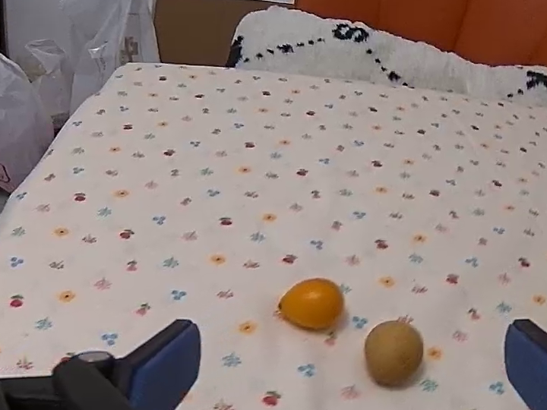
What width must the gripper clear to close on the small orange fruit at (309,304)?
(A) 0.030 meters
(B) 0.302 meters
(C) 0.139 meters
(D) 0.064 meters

(A) 0.030 meters

